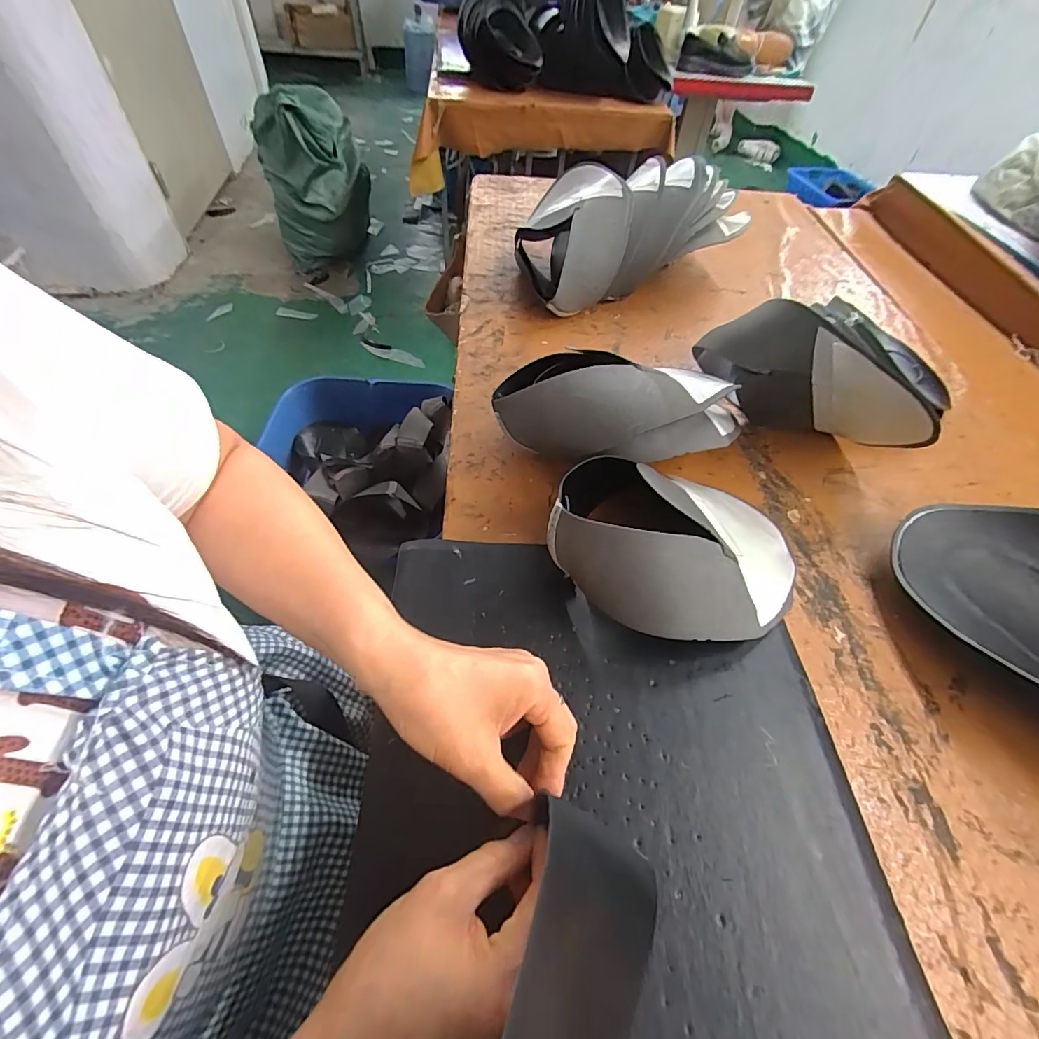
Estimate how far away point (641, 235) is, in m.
0.605
